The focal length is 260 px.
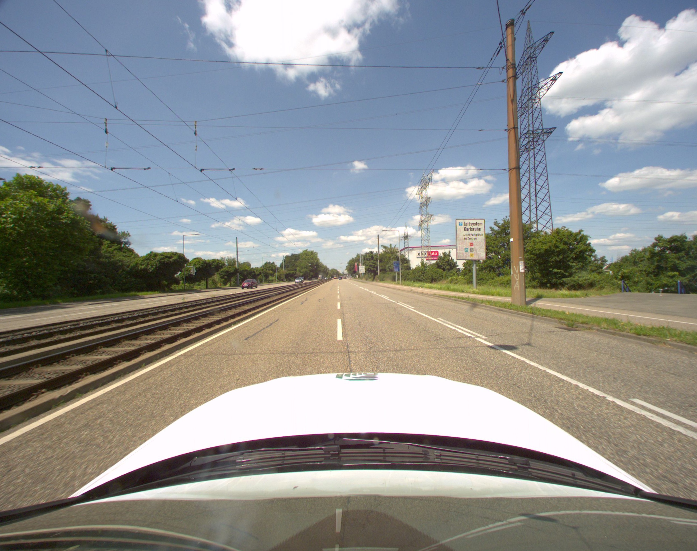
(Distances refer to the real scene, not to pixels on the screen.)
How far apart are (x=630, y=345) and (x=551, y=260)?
801 inches

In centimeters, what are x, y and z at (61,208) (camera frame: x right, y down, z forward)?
(-2560, -563, 2289)

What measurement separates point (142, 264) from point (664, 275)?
5997 centimetres

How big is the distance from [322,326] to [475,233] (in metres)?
17.0

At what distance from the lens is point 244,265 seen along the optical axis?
71.4 m

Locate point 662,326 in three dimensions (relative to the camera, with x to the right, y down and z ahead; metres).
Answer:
(7.06, 1.18, 5.95)

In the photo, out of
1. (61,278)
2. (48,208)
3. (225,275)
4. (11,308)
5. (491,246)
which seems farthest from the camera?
(225,275)

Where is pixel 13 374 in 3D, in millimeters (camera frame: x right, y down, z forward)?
(-6223, 1814, 4768)

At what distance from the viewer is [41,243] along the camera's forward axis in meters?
21.6

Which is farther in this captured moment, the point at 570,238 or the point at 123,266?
the point at 123,266

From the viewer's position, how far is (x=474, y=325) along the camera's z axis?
7.75 metres

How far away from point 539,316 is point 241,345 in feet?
29.7

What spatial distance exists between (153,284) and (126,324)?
29.8 metres

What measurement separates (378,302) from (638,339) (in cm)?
1077

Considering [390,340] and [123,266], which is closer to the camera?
[390,340]

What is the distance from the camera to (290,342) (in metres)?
6.07

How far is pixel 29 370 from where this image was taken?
5008 mm

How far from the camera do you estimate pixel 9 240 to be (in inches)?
840

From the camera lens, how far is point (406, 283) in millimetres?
37822

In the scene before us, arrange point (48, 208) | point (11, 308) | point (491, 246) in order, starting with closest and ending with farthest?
1. point (11, 308)
2. point (48, 208)
3. point (491, 246)

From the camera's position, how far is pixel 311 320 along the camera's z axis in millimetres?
9318

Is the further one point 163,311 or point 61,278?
point 61,278

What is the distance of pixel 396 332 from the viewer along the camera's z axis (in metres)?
7.06
